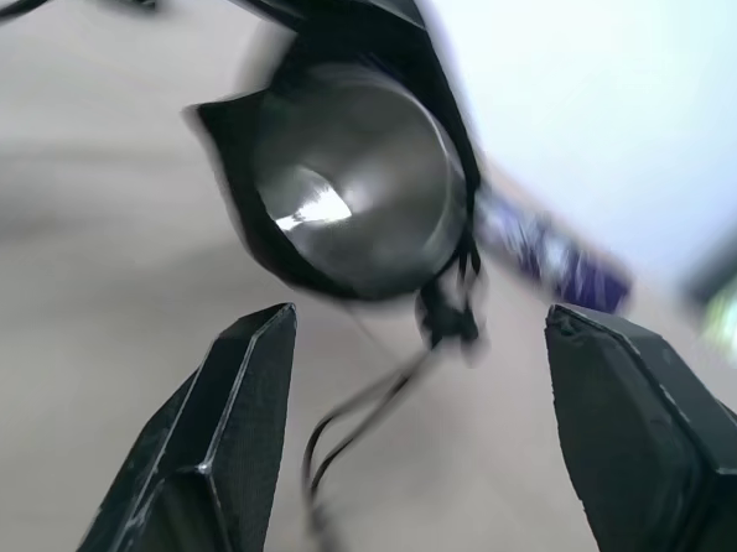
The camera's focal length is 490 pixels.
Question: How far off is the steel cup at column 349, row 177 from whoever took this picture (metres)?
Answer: I'd estimate 0.130 meters.

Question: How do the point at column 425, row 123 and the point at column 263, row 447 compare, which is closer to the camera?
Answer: The point at column 263, row 447, by the look of it.

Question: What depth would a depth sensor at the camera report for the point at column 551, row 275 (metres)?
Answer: Its depth is about 0.394 meters.

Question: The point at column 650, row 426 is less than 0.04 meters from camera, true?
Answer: Nope.

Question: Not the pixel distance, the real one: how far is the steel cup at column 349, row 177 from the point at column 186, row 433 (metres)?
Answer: They're about 0.084 meters apart.

